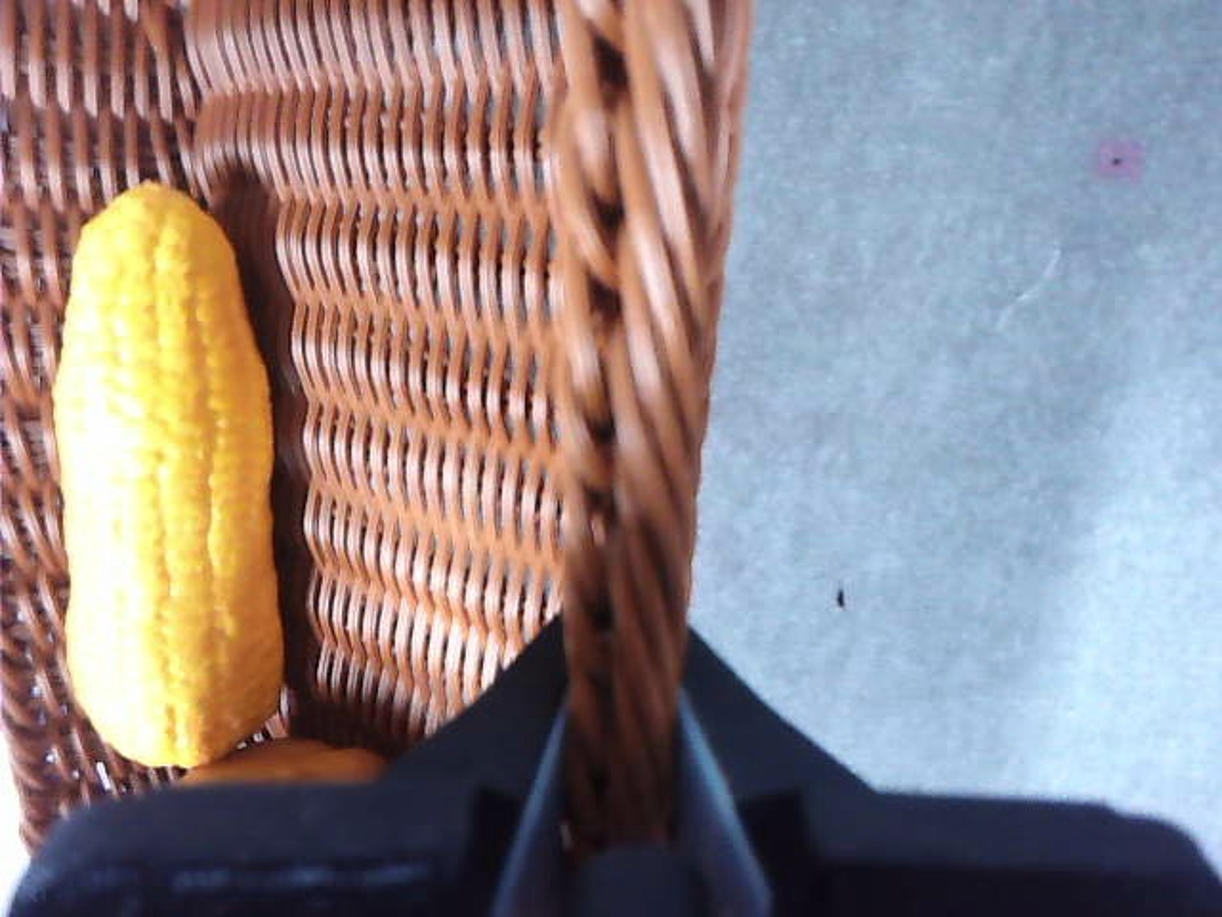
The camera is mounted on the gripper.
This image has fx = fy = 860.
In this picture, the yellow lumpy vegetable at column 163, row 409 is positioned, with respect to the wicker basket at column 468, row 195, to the left.
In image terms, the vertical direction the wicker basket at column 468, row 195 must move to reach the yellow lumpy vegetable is down.
